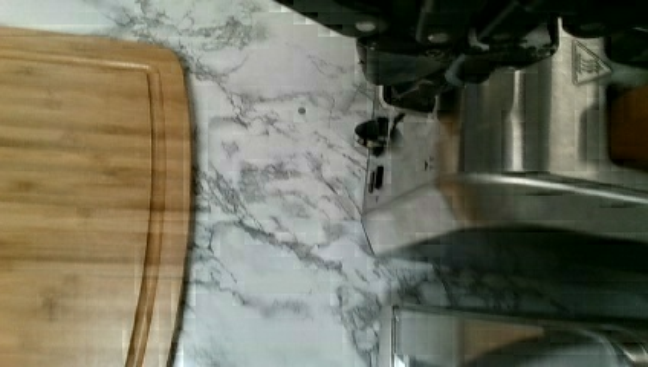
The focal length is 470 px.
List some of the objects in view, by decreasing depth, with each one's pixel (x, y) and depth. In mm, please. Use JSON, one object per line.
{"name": "wooden cutting board", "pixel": [95, 150], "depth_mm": 325}
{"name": "clear glass container", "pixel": [410, 337], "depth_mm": 274}
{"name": "stainless steel toaster", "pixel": [528, 147], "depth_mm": 204}

